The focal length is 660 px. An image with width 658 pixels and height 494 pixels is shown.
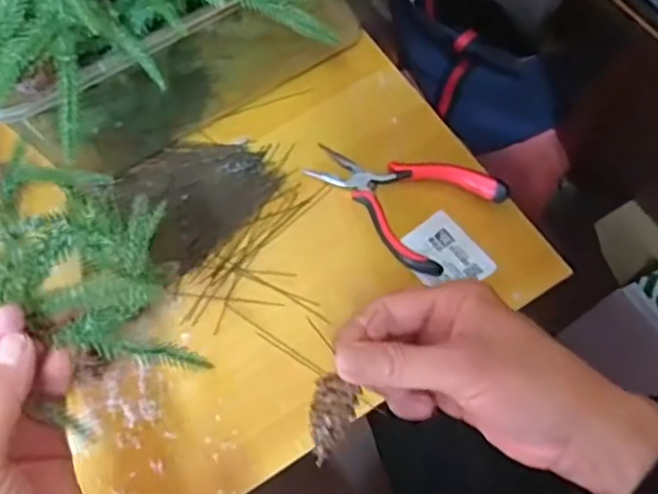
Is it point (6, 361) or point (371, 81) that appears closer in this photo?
point (6, 361)

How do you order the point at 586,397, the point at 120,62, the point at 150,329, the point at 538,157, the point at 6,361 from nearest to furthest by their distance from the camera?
the point at 6,361
the point at 586,397
the point at 120,62
the point at 150,329
the point at 538,157

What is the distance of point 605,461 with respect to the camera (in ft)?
0.953

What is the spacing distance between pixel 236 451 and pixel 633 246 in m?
0.534

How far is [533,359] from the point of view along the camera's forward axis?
28.4 centimetres

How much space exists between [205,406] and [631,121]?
31.02 inches

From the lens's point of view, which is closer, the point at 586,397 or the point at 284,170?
the point at 586,397

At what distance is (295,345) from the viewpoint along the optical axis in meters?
0.450

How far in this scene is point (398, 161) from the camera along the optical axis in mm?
514

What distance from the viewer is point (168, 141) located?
0.502 meters

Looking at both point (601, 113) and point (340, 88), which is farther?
point (601, 113)

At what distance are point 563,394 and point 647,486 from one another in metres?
0.057

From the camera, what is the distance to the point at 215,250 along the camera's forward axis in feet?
1.563

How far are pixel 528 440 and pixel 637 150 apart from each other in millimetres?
796

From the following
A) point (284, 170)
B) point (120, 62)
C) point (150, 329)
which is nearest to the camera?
point (120, 62)

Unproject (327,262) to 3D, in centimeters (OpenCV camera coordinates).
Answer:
(-0.1, 1.1, 47.2)

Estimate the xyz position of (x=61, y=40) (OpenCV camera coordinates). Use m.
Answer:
(-0.144, -0.111, 0.348)

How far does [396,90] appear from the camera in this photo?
0.529 metres

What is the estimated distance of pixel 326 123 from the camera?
52.3cm

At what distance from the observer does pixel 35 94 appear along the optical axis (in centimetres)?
35.5

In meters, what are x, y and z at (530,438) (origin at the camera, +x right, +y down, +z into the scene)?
(0.089, 0.085, 0.297)

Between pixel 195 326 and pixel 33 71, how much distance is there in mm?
194

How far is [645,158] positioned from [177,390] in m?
0.798
